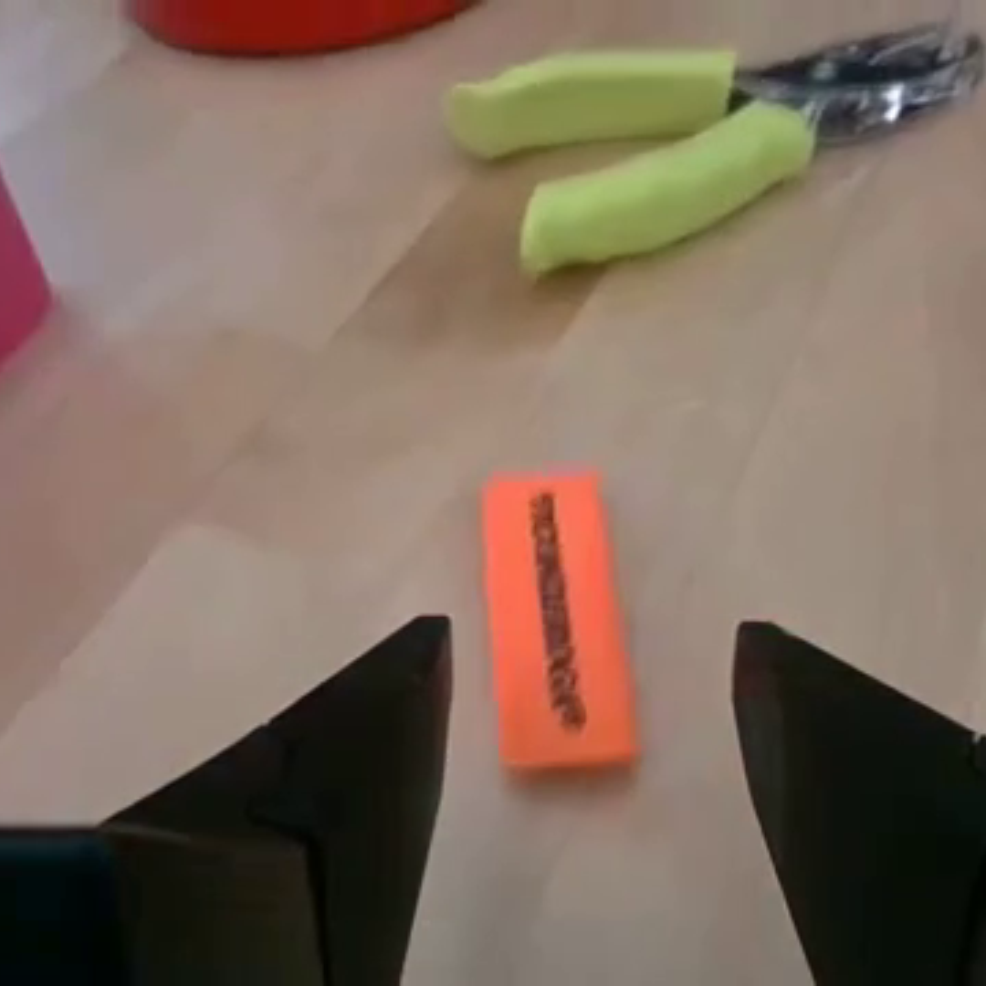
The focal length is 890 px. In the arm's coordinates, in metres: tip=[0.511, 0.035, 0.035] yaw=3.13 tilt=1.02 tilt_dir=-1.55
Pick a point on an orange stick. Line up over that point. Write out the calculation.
Orange stick: at (557, 620)
Where the gripper would land: (586, 747)
Gap right in the image ≈ -0.004 m
Gap up in the image ≈ 0.021 m
Image right, in the arm's axes = (cos(yaw), sin(yaw)) = (cos(3.13), sin(3.13)) = (-1.000, 0.012)
Image up, in the arm's axes = (-sin(yaw), cos(yaw)) = (-0.012, -1.000)
Move = gap right * image right + gap up * image up = -0.004 * (-1.000, 0.012) + 0.021 * (-0.012, -1.000) = (0.004, -0.021) m
Target = tip + move = (0.511, 0.035) + (0.004, -0.021) = (0.515, 0.014) m
Length of the move = sqrt(0.004^2 + (-0.021)^2) = 0.021 m
Already lined up (within 0.02 m)? 0.021 >= 0.02, so no
